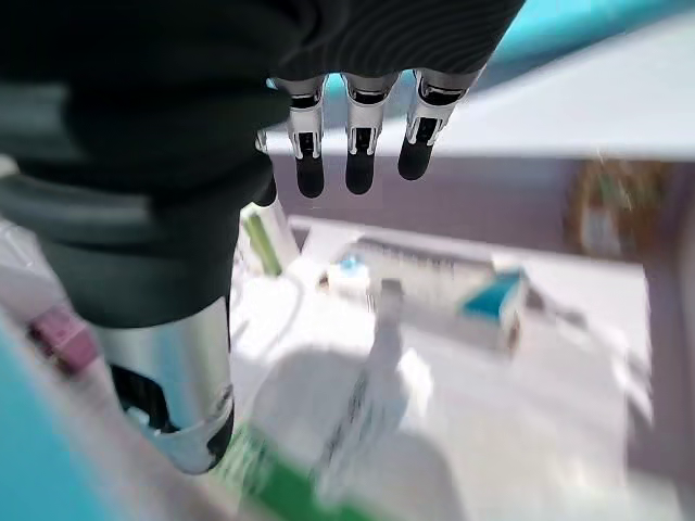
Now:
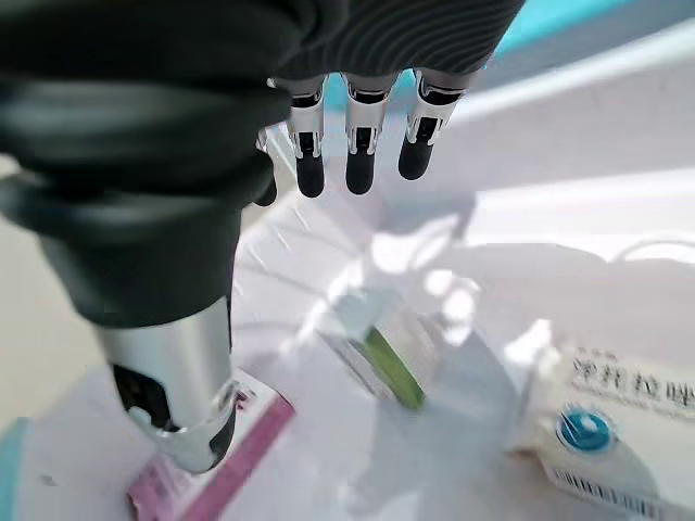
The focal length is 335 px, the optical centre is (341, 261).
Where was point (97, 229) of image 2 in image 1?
on the gripper
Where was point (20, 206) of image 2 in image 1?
on the gripper
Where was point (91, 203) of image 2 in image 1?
on the gripper
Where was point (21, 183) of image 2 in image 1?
on the gripper
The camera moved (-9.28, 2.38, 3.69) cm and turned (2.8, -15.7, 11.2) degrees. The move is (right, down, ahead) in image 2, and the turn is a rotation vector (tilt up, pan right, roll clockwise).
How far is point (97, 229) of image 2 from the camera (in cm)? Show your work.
Match in image 1: it moves with the camera, so can't triangulate
Estimated depth: about 4.8 cm
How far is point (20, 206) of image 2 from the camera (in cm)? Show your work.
Match in image 1: it moves with the camera, so can't triangulate
Estimated depth: about 4.7 cm
